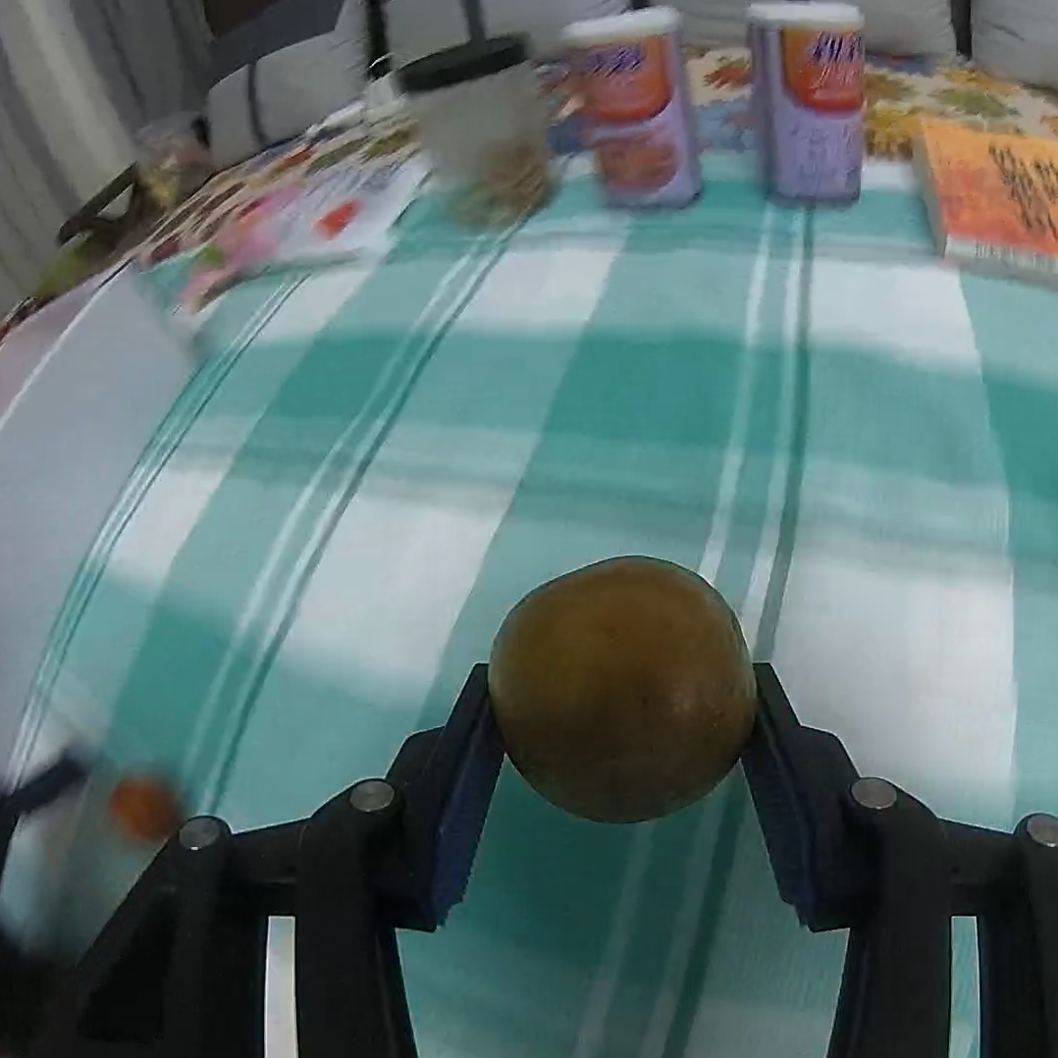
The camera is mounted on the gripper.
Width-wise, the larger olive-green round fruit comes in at 42 mm.
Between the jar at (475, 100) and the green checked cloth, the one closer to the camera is the green checked cloth.
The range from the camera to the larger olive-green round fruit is 87 mm.
